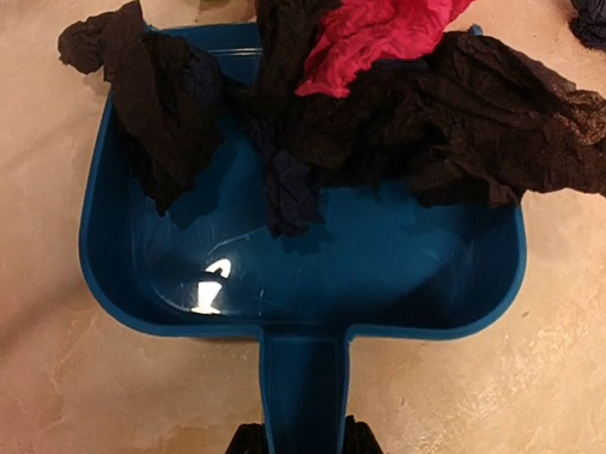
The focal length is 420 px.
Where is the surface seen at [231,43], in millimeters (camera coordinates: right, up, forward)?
(-23, 59, 127)

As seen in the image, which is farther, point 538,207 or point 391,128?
point 538,207

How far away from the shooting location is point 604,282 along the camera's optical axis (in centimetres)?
12.6

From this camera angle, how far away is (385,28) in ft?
0.286

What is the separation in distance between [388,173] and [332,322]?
4.6cm

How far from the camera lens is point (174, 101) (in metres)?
0.106

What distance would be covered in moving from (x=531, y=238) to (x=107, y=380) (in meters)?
0.145

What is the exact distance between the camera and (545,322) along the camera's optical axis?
4.83 inches

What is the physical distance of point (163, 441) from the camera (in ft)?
0.369

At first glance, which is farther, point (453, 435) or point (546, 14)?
point (546, 14)

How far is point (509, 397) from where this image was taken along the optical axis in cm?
11.8

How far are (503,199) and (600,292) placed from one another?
74 millimetres

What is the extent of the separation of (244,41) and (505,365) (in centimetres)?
13.4

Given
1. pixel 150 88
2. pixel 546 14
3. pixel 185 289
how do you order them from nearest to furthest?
1. pixel 150 88
2. pixel 185 289
3. pixel 546 14

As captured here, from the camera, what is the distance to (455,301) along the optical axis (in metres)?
0.120

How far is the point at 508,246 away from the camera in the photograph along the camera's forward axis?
108 mm

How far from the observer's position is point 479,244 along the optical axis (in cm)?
12.0

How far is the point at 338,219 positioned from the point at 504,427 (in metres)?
0.087

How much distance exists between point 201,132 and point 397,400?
95 millimetres

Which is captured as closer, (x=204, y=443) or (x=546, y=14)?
(x=204, y=443)

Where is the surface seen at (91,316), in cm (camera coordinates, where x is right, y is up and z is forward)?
(-6.6, -2.8, 12.0)

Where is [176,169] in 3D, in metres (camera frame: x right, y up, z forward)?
(-0.033, 0.015, 0.106)

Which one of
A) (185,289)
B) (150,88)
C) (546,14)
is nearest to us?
(150,88)
